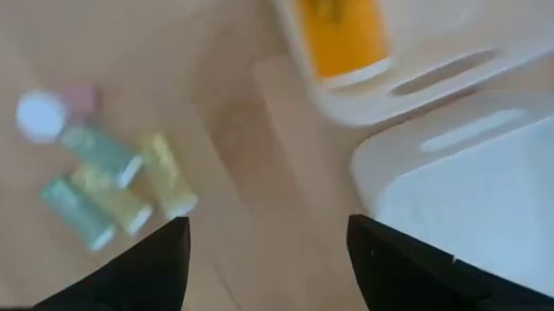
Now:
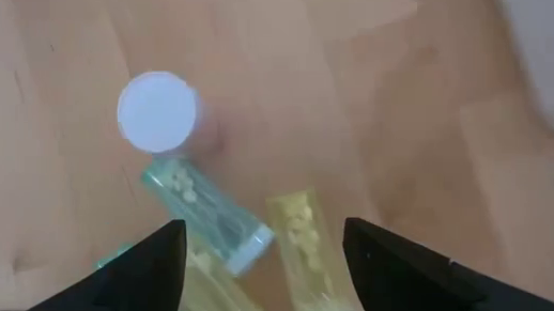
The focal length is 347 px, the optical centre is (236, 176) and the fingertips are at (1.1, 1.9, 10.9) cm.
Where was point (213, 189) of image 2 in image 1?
[102, 136]
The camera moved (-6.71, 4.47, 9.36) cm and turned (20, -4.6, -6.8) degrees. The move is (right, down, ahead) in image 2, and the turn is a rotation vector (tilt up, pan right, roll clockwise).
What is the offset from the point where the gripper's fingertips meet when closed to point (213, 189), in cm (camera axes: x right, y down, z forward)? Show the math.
In image 1: (102, 136)
Lens distortion: small
Corrected for the turn = (102, 136) rotated by (-20, 4.6, 6.8) degrees = (130, 244)
Parallax in x = 130 - 213 = -83 px
Pixels from centre = 130 - 236 = -106 px
Depth = (focal length * move right - pixels from centre * move ahead) / parallax = (347 * (-6.71) - (-106) * 9.36) / (-83) = (-2328.37 - (-992.16)) / (-83) = -1336.21 / (-83) = 16.1 cm
Right of the camera = (x - centre x) * depth / focal length = (213 - 236) * 16.1 / 347 = -1.1 cm
Down from the camera = (y - centre y) * depth / focal length = (189 - 176) * 16.1 / 347 = 0.6 cm
Offset = (right, down, depth) - fingertips = (-1.1, 0.6, 16.1) - (1.1, 1.9, 10.9) = (-2.2, -1.3, 5.2) cm
Between the fingers? no
